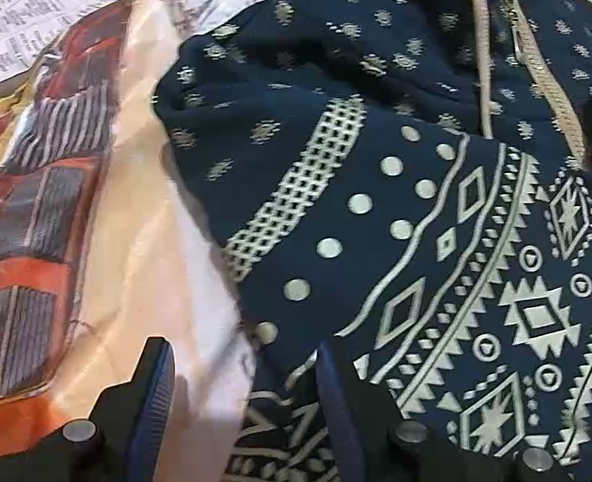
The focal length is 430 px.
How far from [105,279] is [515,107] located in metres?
0.23

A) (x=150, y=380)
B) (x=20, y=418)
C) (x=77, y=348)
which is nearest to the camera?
(x=150, y=380)

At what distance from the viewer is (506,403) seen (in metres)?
0.14

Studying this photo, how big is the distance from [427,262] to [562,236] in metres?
0.07

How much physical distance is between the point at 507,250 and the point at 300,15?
0.14m

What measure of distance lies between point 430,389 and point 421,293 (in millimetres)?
36

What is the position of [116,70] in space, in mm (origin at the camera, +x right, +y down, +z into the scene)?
(-97, -95, 212)

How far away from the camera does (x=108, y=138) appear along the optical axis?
19.8 centimetres

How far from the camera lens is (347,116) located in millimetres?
163

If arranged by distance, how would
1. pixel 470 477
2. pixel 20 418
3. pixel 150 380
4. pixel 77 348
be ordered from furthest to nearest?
pixel 77 348 → pixel 20 418 → pixel 150 380 → pixel 470 477

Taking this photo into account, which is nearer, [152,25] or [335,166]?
[335,166]

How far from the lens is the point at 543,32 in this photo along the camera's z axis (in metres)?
0.21

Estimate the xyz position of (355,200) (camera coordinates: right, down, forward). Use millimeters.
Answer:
(23, -15, 163)

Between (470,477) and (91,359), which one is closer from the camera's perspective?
(470,477)

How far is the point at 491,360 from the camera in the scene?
5.95 inches

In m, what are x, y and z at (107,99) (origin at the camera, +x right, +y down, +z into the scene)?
(-0.100, -0.077, 0.208)

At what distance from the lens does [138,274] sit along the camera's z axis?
0.19m

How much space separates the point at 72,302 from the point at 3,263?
0.04 metres

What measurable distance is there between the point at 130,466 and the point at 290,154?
0.12 m

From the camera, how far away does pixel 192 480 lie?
0.16 meters

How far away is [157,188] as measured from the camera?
198 millimetres

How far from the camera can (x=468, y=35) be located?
19.1 centimetres
